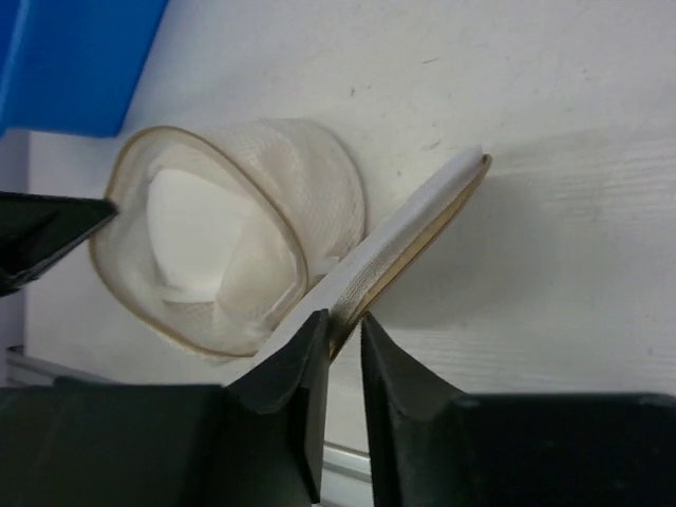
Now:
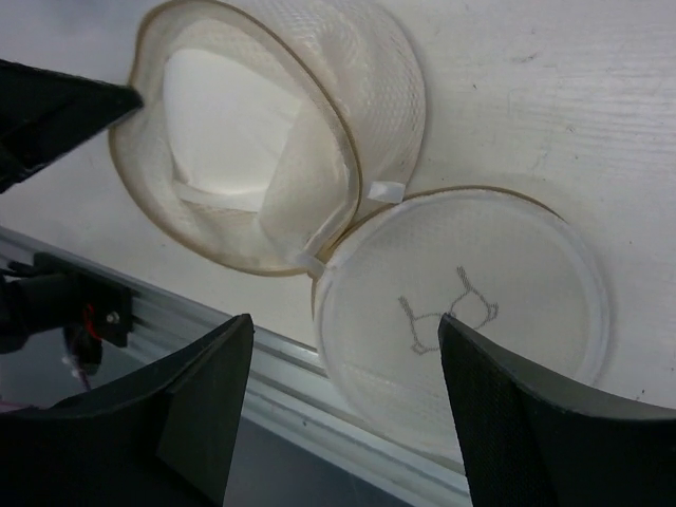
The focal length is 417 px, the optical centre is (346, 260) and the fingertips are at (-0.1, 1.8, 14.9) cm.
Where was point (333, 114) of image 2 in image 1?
[274, 211]
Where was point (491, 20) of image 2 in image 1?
[403, 122]
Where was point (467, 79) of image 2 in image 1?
[392, 168]
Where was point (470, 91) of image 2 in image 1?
[395, 177]
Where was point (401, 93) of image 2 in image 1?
[336, 187]
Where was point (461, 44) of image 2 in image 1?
[383, 143]
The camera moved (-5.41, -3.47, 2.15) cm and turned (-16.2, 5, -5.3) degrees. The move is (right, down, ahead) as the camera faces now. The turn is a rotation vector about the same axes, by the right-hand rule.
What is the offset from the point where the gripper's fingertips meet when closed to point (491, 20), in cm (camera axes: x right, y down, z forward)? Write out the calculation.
Match in image 1: (403, 122)
Lens distortion: small
With the camera's turn undone = (403, 122) rotated by (16.2, -5, 5.3) degrees = (392, -19)
Disparity in x = 392 - 491 = -99 px
Pixels from centre = 392 - 346 = 46 px
Depth = (focal length × move right - pixels from centre × move ahead) / disparity = (417 × (-5.41) - 46 × 2.15) / (-99) = (-2255.97 - 98.9) / (-99) = -2354.87 / (-99) = 23.8 cm
Right of the camera ≈ 8.4 cm
Down from the camera ≈ -13.9 cm
Offset = (right, down, depth) - fingertips = (8.4, -13.9, 23.8) - (-0.1, 1.8, 14.9) = (8.5, -15.7, 8.9) cm
Is that point where the fingertips would close? no
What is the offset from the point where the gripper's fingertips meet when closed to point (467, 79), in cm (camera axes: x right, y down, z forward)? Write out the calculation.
Match in image 1: (392, 168)
Lens distortion: small
With the camera's turn undone = (392, 168) rotated by (16.2, -5, 5.3) degrees = (373, 37)
Disparity in x = 373 - 467 = -94 px
Pixels from centre = 373 - 346 = 27 px
Depth = (focal length × move right - pixels from centre × move ahead) / disparity = (417 × (-5.41) - 27 × 2.15) / (-94) = (-2255.97 - 58.05) / (-94) = -2314.02 / (-94) = 24.6 cm
Right of the camera = (x - centre x) × depth / focal length = (467 - 346) × 24.6 / 417 = 7.1 cm
Down from the camera = (y - centre y) × depth / focal length = (79 - 260) × 24.6 / 417 = -10.7 cm
Offset = (right, down, depth) - fingertips = (7.1, -10.7, 24.6) - (-0.1, 1.8, 14.9) = (7.2, -12.5, 9.7) cm
Is that point where the fingertips would close? no
